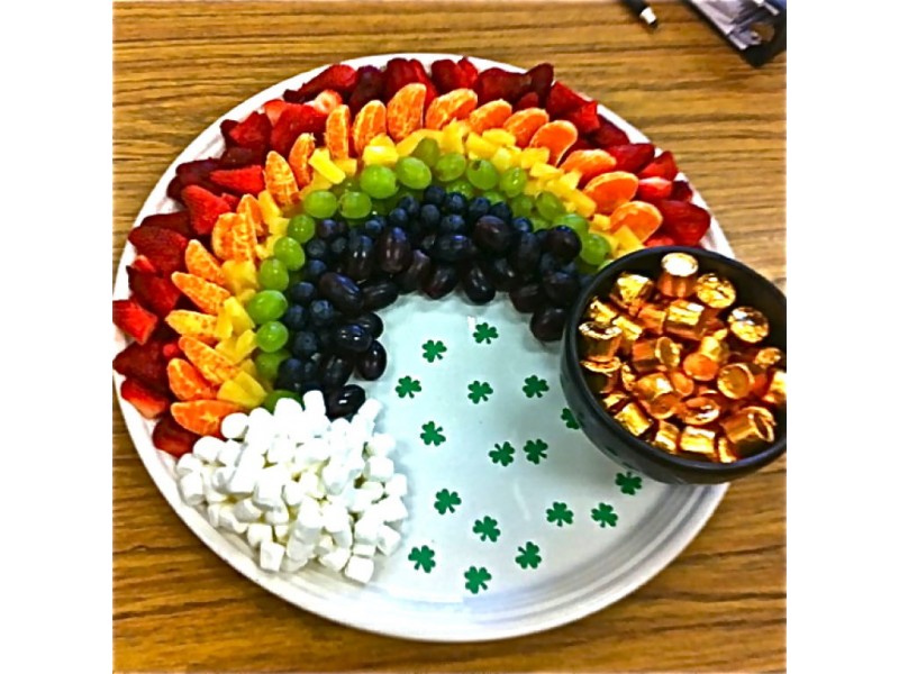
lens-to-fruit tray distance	83.2 centimetres
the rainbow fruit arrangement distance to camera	82.4 centimetres
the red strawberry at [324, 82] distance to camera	87.1 centimetres
